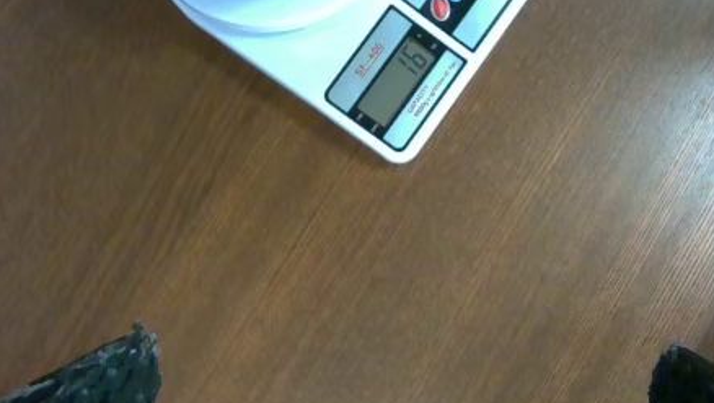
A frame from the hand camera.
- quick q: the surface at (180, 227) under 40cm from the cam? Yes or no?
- Yes
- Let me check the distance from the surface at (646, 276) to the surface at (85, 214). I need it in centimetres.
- About 33.8cm
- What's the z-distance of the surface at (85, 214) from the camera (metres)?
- About 0.336m
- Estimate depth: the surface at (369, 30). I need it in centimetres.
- About 30.3cm
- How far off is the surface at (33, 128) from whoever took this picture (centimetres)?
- About 34.4cm
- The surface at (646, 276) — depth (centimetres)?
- About 29.9cm
